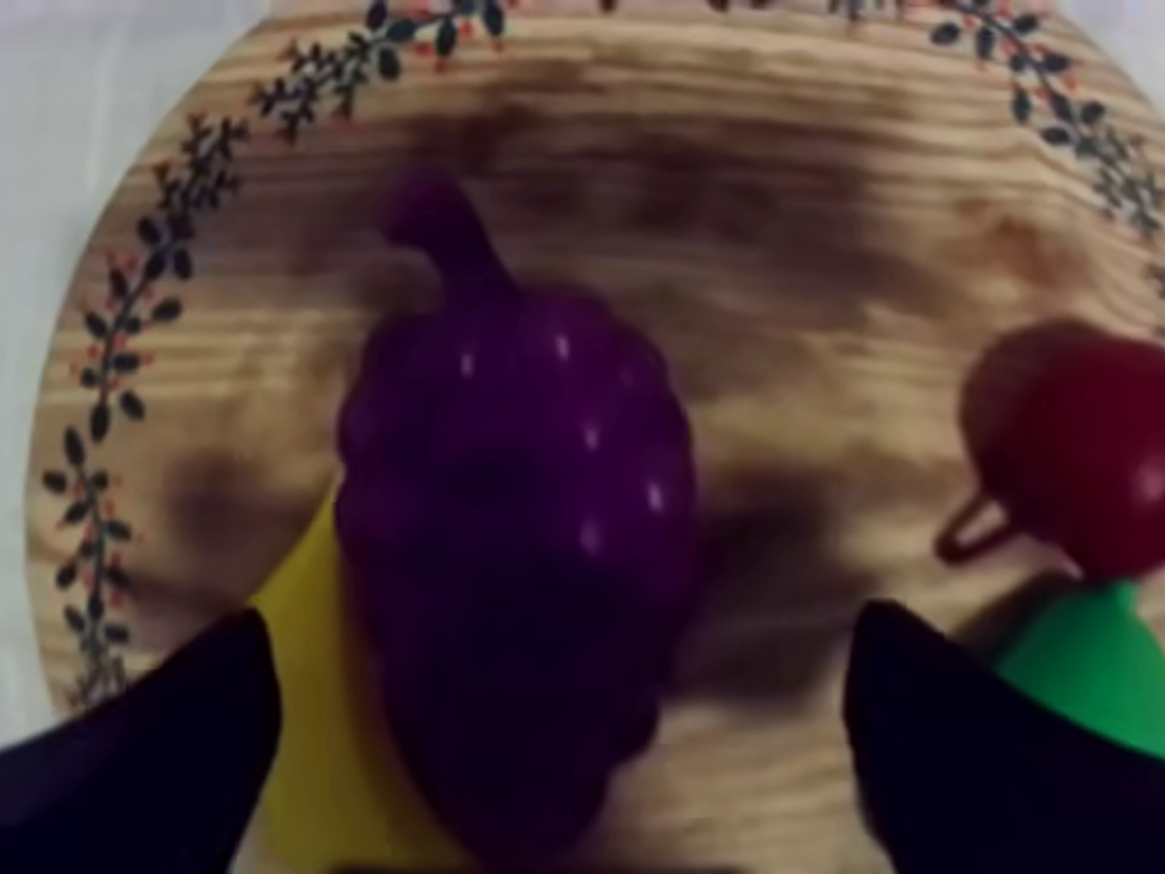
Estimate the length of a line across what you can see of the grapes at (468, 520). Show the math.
Physical span ≈ 6.0 cm
Opposite edges: (336, 520), (694, 520)
Span in pixels = 694 - 336 = 358 px
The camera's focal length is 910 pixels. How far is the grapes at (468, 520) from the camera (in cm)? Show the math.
Distance = focal length · physical span / span in pixels = 910 · 6.0 / 358 = 15.3 cm
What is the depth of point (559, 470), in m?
0.137
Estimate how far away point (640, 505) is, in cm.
14.0
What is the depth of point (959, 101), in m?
0.172
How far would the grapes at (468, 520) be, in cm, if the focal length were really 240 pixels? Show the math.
Distance = focal length · physical span / span in pixels = 240 · 6.0 / 358 = 4.0 cm
